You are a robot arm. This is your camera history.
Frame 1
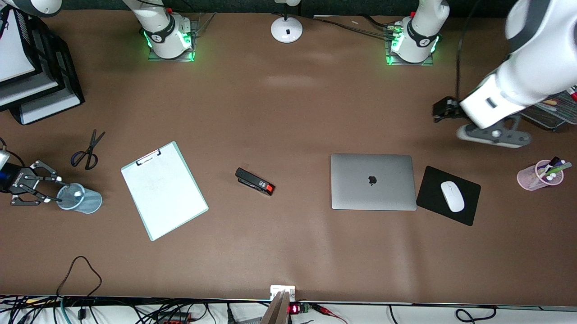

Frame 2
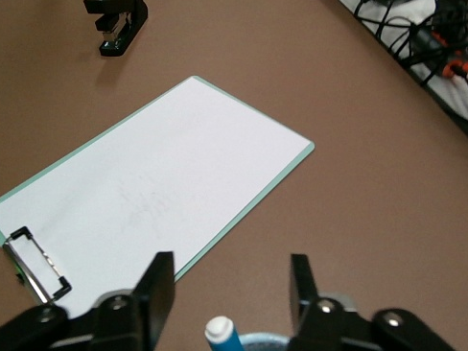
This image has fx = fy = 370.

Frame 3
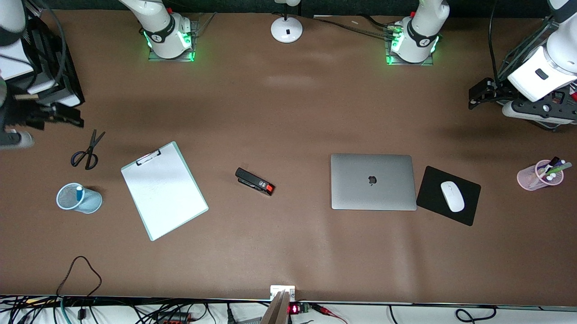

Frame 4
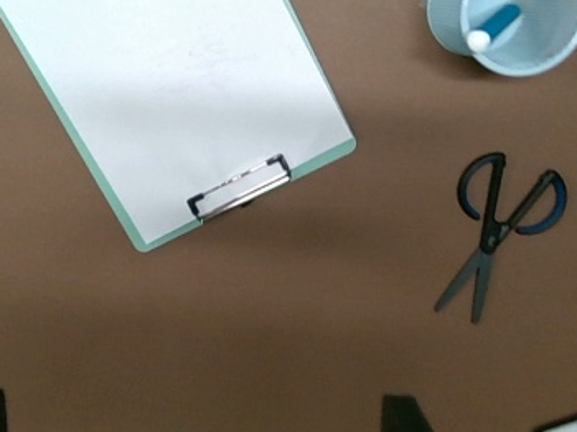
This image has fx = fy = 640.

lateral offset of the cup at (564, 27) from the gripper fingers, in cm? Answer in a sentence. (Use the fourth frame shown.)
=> Laterally, the cup at (564, 27) lies away from the gripper tips by 24.7 cm right.
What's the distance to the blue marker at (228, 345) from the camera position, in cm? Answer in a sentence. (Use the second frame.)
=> The blue marker at (228, 345) has a depth from the camera of 14.7 cm.
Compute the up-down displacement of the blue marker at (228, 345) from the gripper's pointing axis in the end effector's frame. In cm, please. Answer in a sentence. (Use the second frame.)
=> Viewed through the wrist-mounted camera, the blue marker at (228, 345) is displaced vertically from the gripper's boresight by 2.1 cm down.
